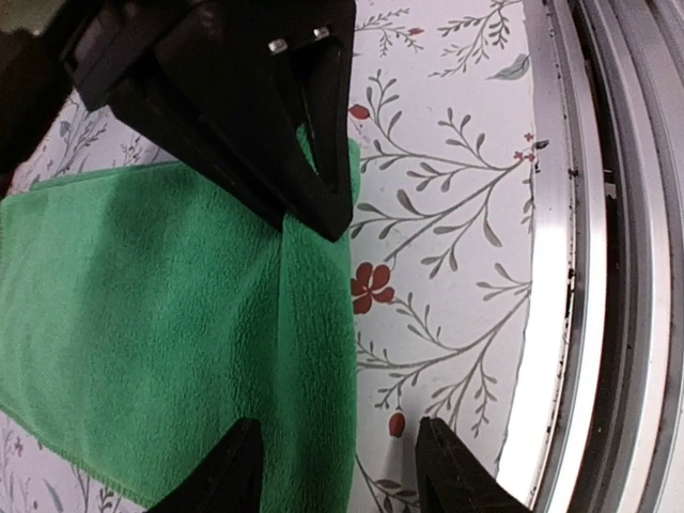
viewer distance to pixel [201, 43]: 6.2 centimeters.
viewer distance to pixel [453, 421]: 10.7 centimeters.
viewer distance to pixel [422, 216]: 13.2 centimeters.
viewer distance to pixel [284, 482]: 10.8 centimeters.
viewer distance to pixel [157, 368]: 13.4 centimeters.
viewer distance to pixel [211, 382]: 12.6 centimeters.
